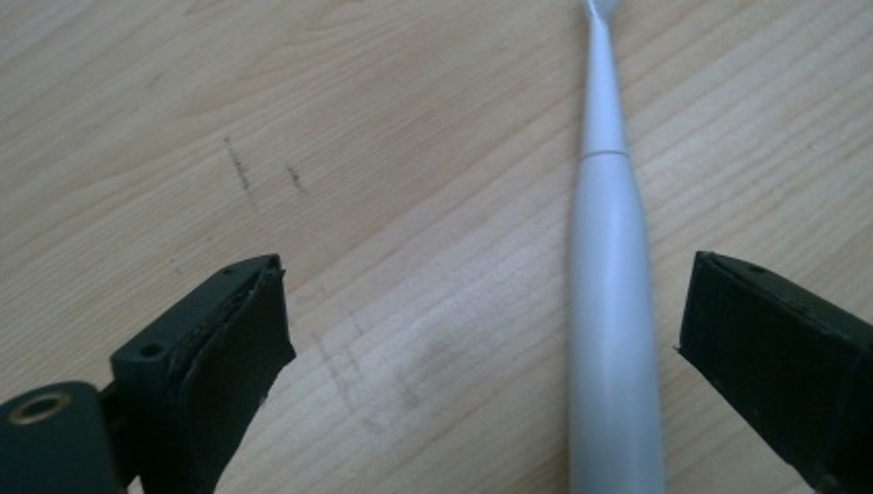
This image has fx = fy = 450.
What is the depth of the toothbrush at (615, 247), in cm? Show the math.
Real size ≈ 2.3 cm
Endpoints: (571, 247), (647, 247)
Size in pixels = 647 − 571 = 76 px
Distance from the camera = focal length × real size ÷ size in pixels = 450 × 2.3 ÷ 76 = 13.6 cm
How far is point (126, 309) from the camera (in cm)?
19.0
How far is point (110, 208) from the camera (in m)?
0.205
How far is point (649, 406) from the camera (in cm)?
12.4
